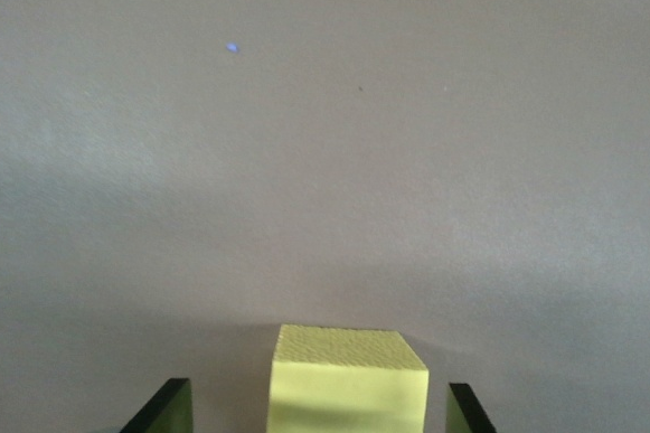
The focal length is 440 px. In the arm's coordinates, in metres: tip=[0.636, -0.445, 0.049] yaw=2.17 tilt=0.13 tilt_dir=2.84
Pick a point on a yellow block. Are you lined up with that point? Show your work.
Yellow block: pixel (349, 387)
Going straight down, the gripper lands at: (319, 404)
Gap right in the picture: about 0.011 m
Gap up in the picture: about 0.007 m
Picture right, in the arm's axes = (cos(yaw), sin(yaw)) = (cos(2.17), sin(2.17)) = (-0.564, 0.826)
Picture up, in the arm's axes = (-sin(yaw), cos(yaw)) = (-0.826, -0.564)
Move = gap right * picture right + gap up * picture up = 0.011 * (-0.564, 0.826) + 0.007 * (-0.826, -0.564) = (-0.012, 0.005) m
New position = tip + move = (0.636, -0.445) + (-0.012, 0.005) = (0.624, -0.440) m
Length of the move = sqrt((-0.012)^2 + 0.005^2) = 0.013 m
Lined up (within 0.02 m)? 0.013 < 0.02, so yes
